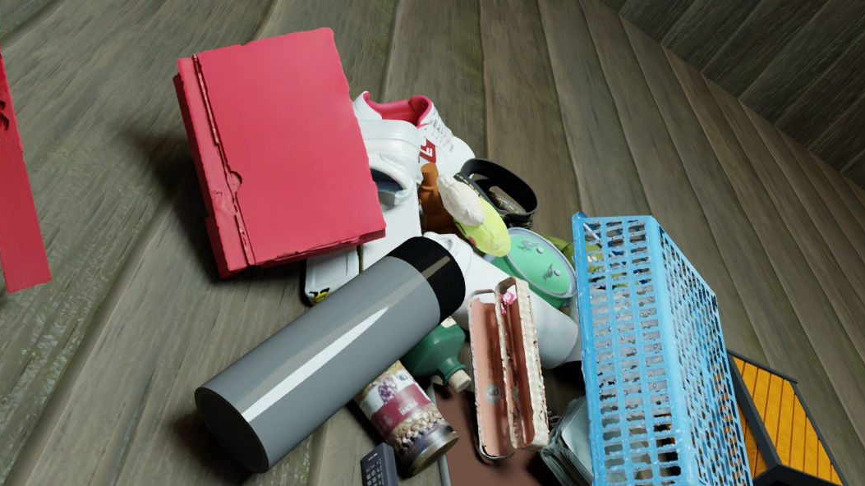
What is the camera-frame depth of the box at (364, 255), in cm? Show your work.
Edge pixels: (304, 273), (418, 198)
Real span across the line of sight ≈ 14.9 cm
Span in pixels = √((418 - 304)² + (273 - 198)²) = 136 px
Focal length ≈ 750 px
Distance from the camera = focal length × real span / span in pixels = 750 × 14.9 / 136 = 82.2 cm
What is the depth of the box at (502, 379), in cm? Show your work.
Edge pixels: (500, 281), (514, 452)
Real span across the line of sight ≈ 17.4 cm
Span in pixels = √((514 - 500)² + (452 - 281)²) = 172 px
Distance from the camera = focal length × real span / span in pixels = 750 × 17.4 / 172 = 75.9 cm
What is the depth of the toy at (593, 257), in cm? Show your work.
Edge pixels: (544, 236), (624, 275)
Real span across the line of sight ≈ 13.3 cm
Span in pixels = √((624 - 544)² + (275 - 236)²) = 89 px
Distance from the camera = focal length × real span / span in pixels = 750 × 13.3 / 89 = 112.1 cm
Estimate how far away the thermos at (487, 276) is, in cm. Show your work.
Edge pixels: (424, 235), (581, 348)
Real span across the line of sight ≈ 22.6 cm
Span in pixels = √((581 - 424)² + (348 - 235)²) = 193 px
Distance from the camera = focal length × real span / span in pixels = 750 × 22.6 / 193 = 87.8 cm
